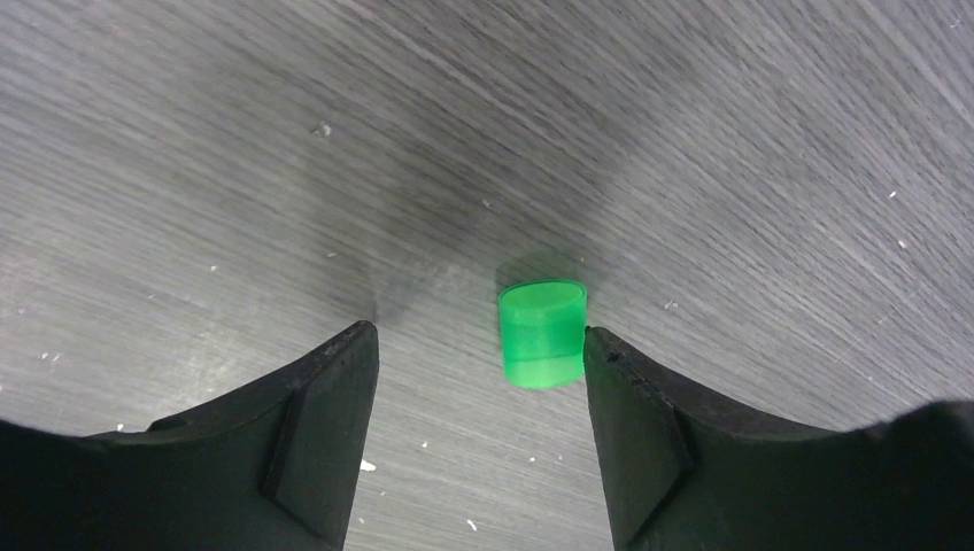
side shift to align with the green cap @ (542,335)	1.9 centimeters to the right
